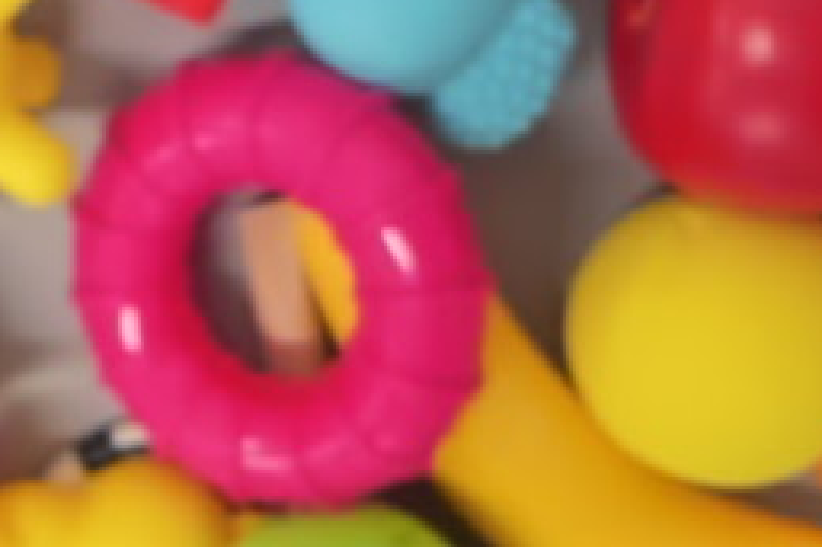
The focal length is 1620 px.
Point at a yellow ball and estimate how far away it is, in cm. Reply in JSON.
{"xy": [724, 327], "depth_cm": 31.4}
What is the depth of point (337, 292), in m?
0.340
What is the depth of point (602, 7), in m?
0.344
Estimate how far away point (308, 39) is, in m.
0.316
